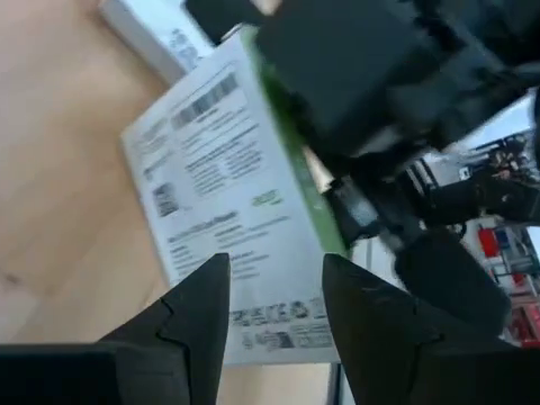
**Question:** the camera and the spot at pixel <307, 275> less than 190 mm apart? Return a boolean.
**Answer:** true

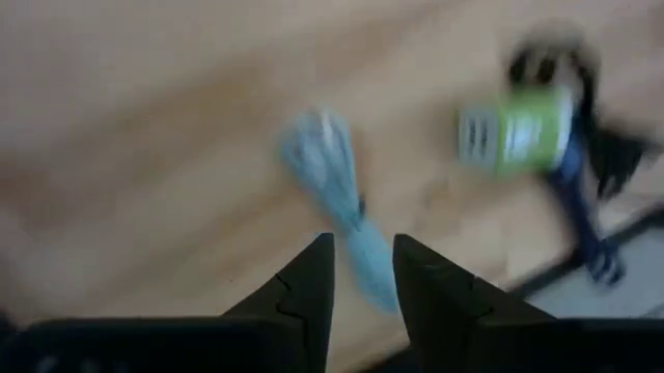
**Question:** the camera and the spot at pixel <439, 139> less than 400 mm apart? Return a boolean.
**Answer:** true

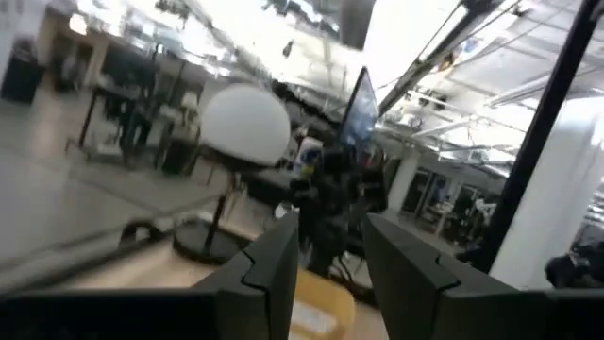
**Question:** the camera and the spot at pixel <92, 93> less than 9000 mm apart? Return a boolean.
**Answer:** true

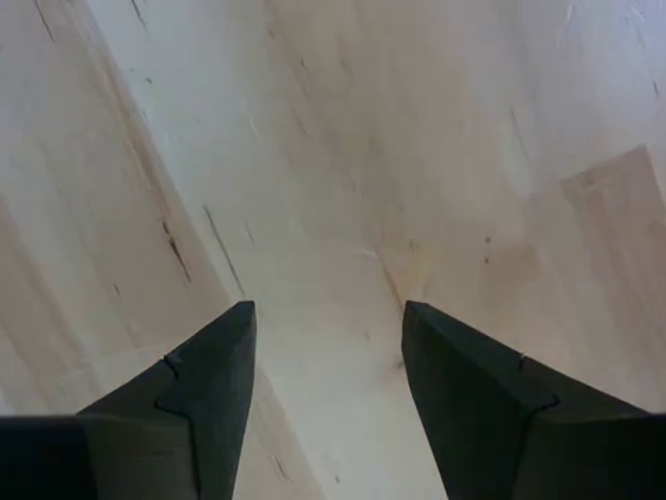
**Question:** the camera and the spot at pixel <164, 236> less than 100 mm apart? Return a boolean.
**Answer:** false

